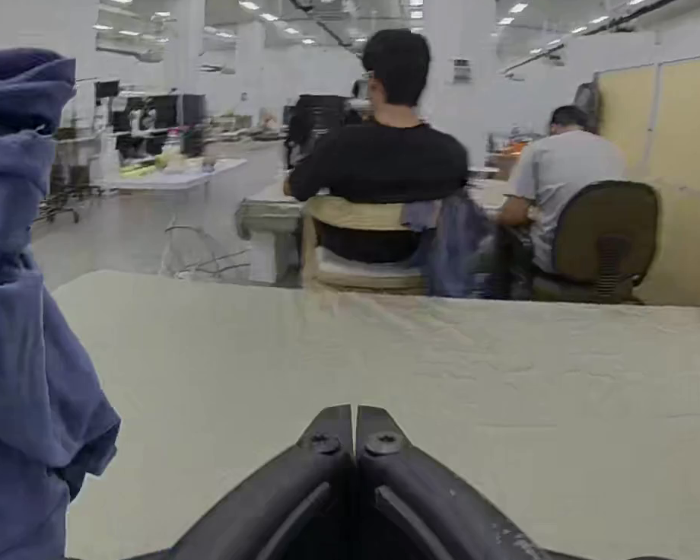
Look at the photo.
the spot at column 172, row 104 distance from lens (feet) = 19.5
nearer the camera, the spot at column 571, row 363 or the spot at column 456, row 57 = spot at column 571, row 363
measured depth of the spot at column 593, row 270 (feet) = 4.3
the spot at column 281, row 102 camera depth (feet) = 23.6
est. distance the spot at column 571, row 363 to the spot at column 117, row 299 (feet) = 3.6
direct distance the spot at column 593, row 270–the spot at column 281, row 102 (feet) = 22.9
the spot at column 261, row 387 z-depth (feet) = 2.5
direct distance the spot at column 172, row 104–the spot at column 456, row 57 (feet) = 14.5
